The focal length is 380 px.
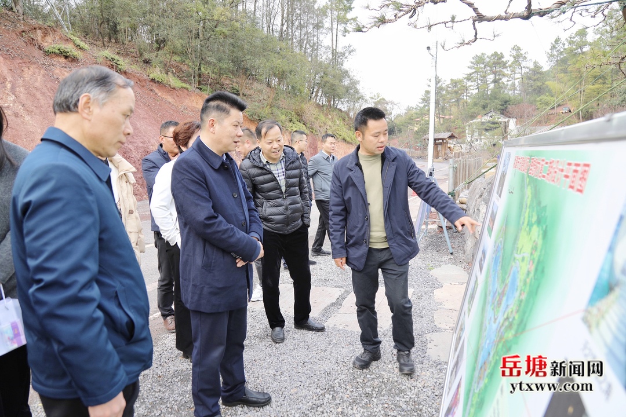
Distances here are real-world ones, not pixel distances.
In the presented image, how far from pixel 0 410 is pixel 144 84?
1667 cm

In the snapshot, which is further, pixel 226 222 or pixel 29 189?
pixel 226 222

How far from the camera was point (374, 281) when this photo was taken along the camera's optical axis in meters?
2.89

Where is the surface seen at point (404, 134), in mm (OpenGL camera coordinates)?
(13154, 10648, -54781)

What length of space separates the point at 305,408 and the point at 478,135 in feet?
109

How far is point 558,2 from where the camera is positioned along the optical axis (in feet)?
10.0

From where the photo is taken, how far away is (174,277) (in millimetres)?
3102

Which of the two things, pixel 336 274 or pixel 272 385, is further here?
pixel 336 274

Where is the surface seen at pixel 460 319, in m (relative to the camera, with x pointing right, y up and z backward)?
(0.73, -0.55, -1.89)

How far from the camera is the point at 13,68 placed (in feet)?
38.6

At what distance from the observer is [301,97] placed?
24578 mm

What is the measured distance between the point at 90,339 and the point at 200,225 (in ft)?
3.20

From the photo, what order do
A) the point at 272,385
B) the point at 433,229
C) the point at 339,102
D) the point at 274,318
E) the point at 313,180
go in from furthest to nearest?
the point at 339,102, the point at 433,229, the point at 313,180, the point at 274,318, the point at 272,385

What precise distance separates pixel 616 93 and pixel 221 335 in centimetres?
741

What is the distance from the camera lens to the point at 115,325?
4.37ft

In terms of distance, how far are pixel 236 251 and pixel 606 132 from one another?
182 centimetres

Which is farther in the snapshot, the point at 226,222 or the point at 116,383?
the point at 226,222

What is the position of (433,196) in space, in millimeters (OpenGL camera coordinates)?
(849, 84, -2672)

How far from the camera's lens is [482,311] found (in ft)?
4.46

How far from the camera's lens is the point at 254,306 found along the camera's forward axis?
420cm

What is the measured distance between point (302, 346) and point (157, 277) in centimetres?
269

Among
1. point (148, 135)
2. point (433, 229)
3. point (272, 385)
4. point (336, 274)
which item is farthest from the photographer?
point (148, 135)

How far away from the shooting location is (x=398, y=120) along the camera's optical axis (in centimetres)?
5959
